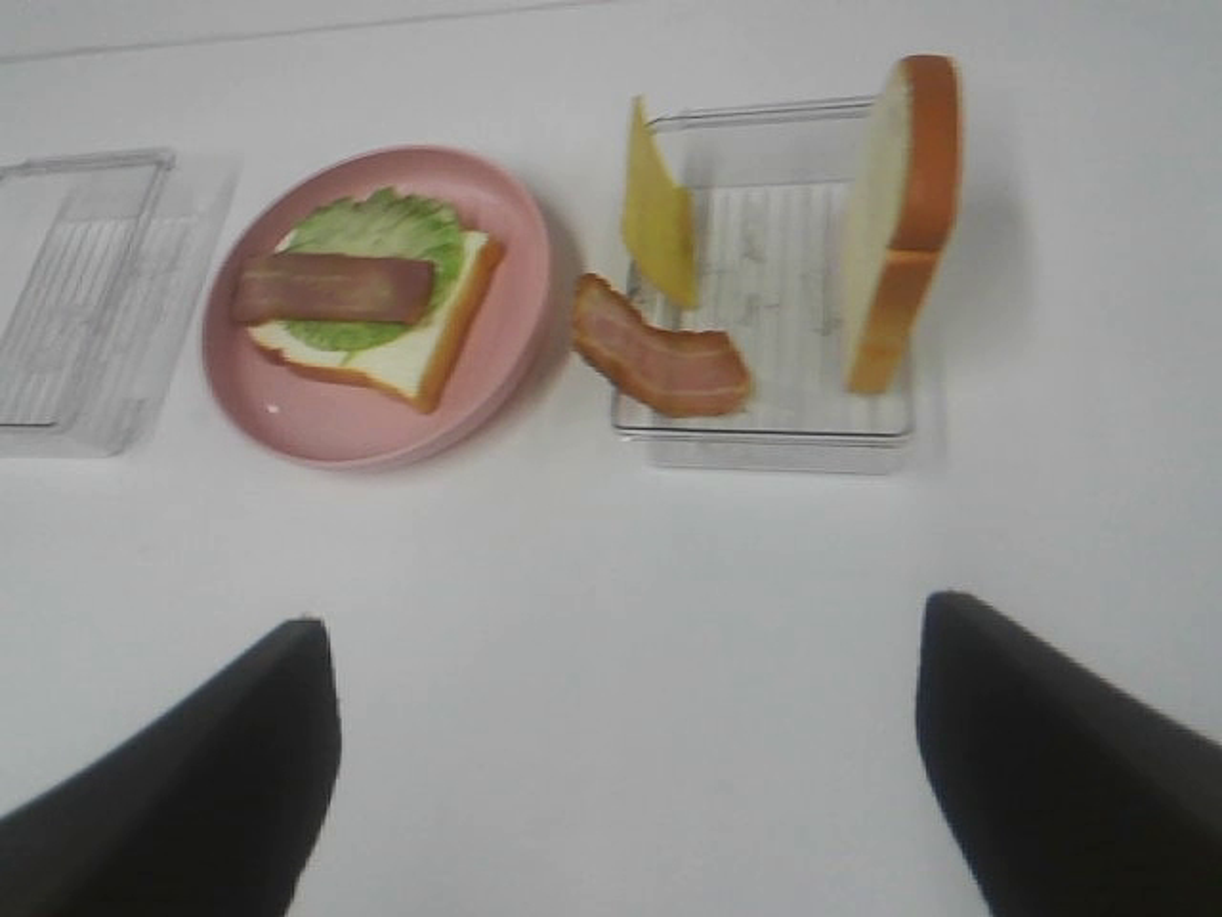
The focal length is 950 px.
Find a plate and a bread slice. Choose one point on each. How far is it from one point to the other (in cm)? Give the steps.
Plate: pixel (333, 425), depth ~ 51.7 cm
Bread slice: pixel (905, 186), depth ~ 35.4 cm
Gap in the image plane ~ 27.4 cm
Depth gap = 51.7 - 35.4 = 16.3 cm
Straight-line distance = sqrt(gap in the image plane**2 + depth gap**2) = sqrt(27.4**2 + 16.3**2) = 31.9 cm
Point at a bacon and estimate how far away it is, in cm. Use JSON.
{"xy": [690, 373], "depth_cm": 47.4}
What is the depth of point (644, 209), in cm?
47.3
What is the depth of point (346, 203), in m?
0.562
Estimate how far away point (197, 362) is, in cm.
56.5
